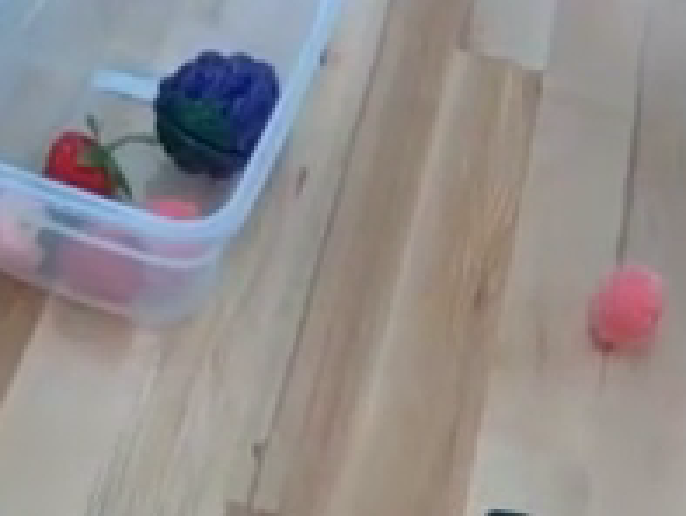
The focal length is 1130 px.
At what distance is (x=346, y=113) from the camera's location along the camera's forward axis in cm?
52.9

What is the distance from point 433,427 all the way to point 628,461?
0.247 ft

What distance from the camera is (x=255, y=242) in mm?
475

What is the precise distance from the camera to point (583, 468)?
0.442m

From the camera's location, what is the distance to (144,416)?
41.5cm

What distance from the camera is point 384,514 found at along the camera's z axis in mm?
413

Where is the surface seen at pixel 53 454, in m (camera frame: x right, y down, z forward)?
(-0.105, 0.071, 0.397)

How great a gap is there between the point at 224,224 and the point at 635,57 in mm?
291

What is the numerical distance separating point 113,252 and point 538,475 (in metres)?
0.180

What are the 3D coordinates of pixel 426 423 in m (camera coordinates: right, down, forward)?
(0.030, 0.064, 0.439)

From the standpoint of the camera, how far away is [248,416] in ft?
1.394

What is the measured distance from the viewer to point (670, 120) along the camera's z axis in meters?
0.565

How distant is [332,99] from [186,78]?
9.5cm

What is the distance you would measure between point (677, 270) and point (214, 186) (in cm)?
20.0

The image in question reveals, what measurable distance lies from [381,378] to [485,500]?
6.1 cm

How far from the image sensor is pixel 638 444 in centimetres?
45.4

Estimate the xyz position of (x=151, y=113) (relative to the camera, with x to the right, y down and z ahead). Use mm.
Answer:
(-87, -64, 505)

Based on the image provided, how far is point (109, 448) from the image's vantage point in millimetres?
404
